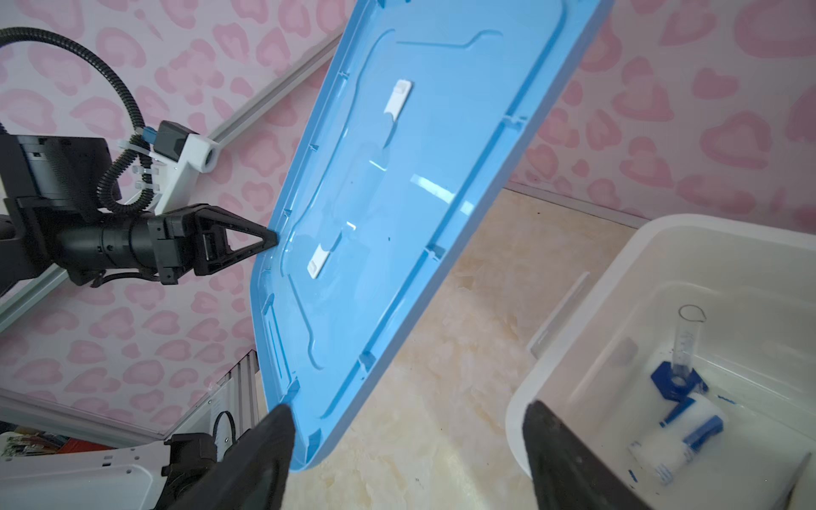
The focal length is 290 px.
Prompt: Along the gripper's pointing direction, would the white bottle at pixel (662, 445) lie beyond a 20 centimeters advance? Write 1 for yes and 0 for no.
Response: 0

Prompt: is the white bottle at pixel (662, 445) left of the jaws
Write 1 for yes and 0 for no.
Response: 0

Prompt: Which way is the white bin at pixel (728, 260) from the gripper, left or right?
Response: Right.

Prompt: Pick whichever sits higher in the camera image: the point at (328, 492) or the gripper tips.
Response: The gripper tips.

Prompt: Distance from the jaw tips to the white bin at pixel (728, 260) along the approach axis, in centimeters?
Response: Approximately 13.8 centimeters.

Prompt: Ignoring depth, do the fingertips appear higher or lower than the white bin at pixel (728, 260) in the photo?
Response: Lower.

